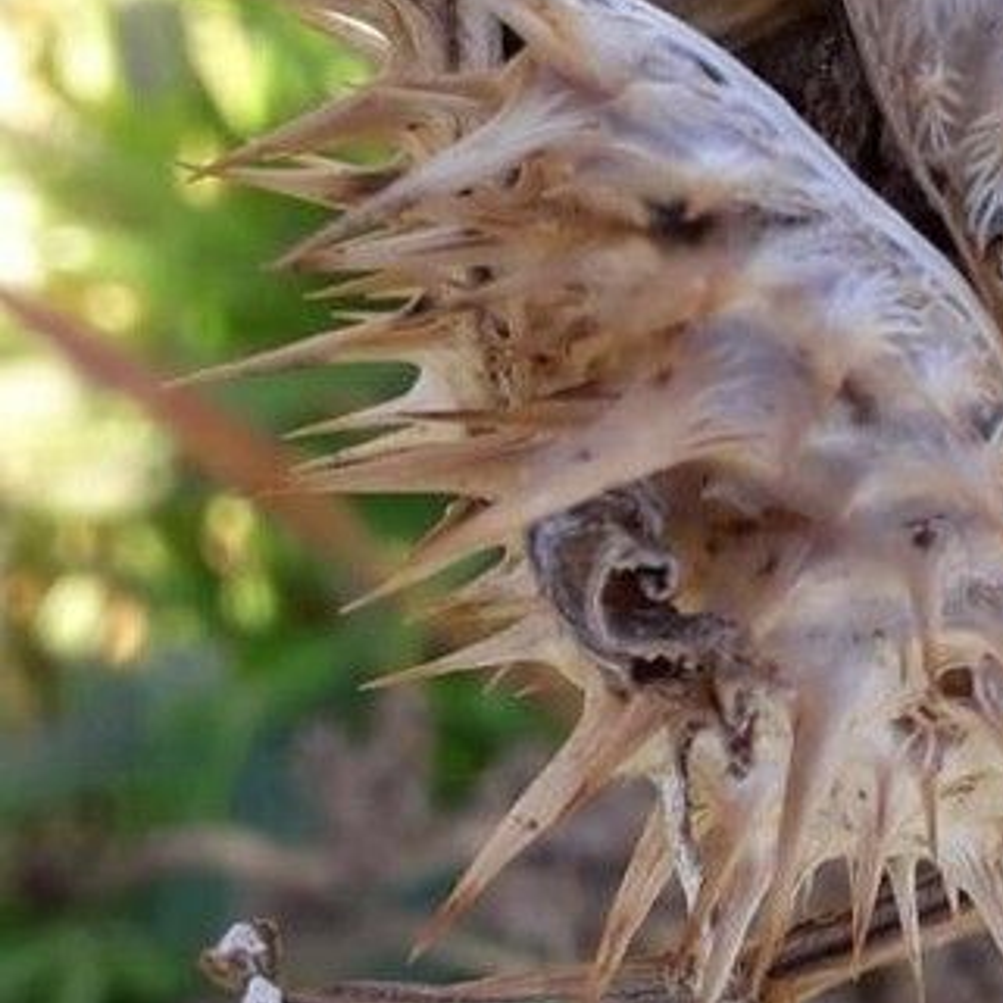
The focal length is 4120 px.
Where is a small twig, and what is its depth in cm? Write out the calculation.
Position in the image: (389, 995)
Edges: (207, 976), (676, 988)
Apparent span = sqrt((676 - 207)**2 + (988 - 976)**2) = 469 px
True span ~ 1.6 cm
Distance = focal length * true span / apparent span = 4120 * 1.6 / 469 = 14.1 cm
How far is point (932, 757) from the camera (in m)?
0.125
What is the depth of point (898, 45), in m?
0.125
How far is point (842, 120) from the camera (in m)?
0.131
